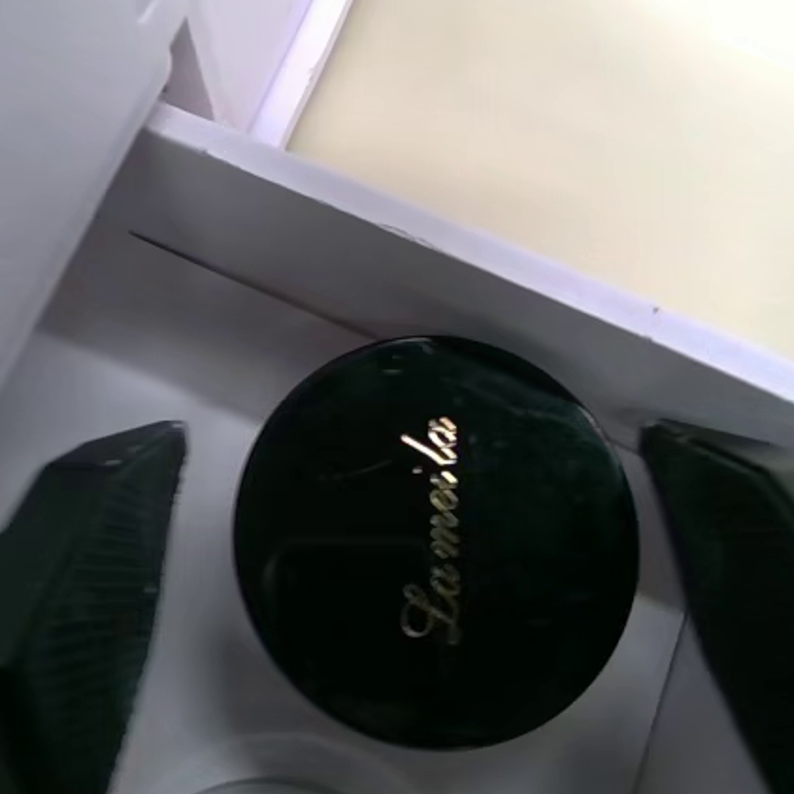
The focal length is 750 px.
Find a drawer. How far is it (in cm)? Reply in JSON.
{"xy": [236, 264], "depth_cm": 11.7}
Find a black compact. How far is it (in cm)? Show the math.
Position in the image: (436, 553)
Endpoints: (436, 338), (436, 747)
Apparent size = 747 − 338 = 409 px
Physical size ≈ 4.3 cm
Depth = focal length × physical size ÷ apparent size = 750 × 4.3 ÷ 409 = 7.9 cm
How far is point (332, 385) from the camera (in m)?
0.084
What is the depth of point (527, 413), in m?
0.082
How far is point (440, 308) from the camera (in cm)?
10.1
